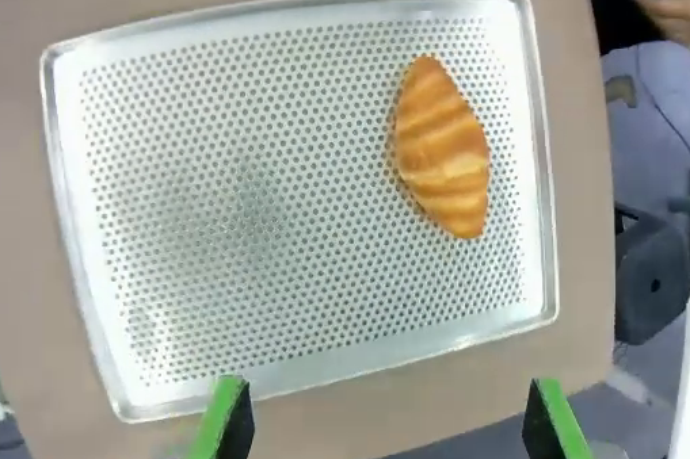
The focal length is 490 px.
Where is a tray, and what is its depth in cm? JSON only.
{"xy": [228, 211], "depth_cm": 35.7}
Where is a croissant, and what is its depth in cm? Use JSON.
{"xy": [438, 145], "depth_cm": 34.8}
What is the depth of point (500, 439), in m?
1.588
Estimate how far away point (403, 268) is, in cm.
40.5
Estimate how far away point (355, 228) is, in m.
0.388
